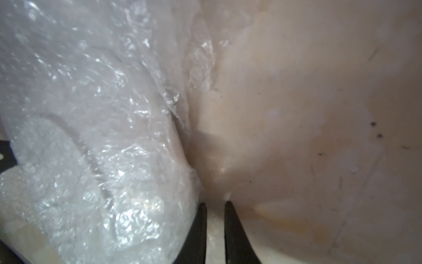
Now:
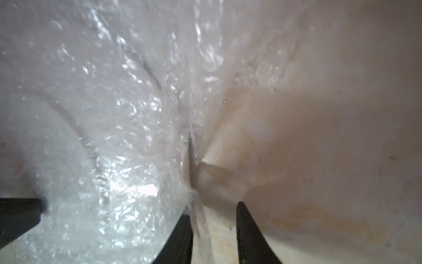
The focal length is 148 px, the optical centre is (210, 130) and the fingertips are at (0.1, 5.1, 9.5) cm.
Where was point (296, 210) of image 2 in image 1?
[243, 211]
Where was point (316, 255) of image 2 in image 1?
[268, 255]
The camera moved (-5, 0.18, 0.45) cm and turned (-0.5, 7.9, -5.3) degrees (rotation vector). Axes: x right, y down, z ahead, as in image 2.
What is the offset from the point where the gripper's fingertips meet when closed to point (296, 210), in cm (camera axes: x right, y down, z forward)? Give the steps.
Same point in image 1: (243, 211)
Lens distortion: small
Without the rotation = (243, 211) rotated by (0.5, -7.9, 5.3) degrees = (215, 210)
Shift in x = 215 - 296 = -81 px
Pixels from centre = 215 - 210 = 5 px
Depth = (focal length · move right - pixels from centre · move ahead) / shift = (148 · (-5) - 5 · 0.45) / (-81) = (-740 - 2.25) / (-81) = -742.25 / (-81) = 9.2 cm
Right of the camera ≈ 5.3 cm
Down from the camera ≈ 4.6 cm
From the fingertips = (right, down, depth) - fingertips = (5.3, 4.6, 9.2) - (0.1, 5.1, 9.5) = (5.2, -0.5, -0.3) cm
Would closing now pinch that exact spot? no
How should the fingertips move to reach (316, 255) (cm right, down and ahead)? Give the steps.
Same point in image 1: (268, 255)
Lens distortion: small
Without the rotation = (268, 255) rotated by (0.5, -7.9, 5.3) degrees = (234, 252)
Shift in x = 234 - 316 = -82 px
Pixels from centre = 234 - 210 = 24 px
Depth = (focal length · move right - pixels from centre · move ahead) / shift = (148 · (-5) - 24 · 0.45) / (-82) = (-740 - 10.8) / (-82) = -750.8 / (-82) = 9.2 cm
Right of the camera ≈ 6.6 cm
Down from the camera ≈ 7.2 cm
From the fingertips = (right, down, depth) - fingertips = (6.6, 7.2, 9.2) - (0.1, 5.1, 9.5) = (6.5, 2.1, -0.3) cm
Would closing now pinch that exact spot? no
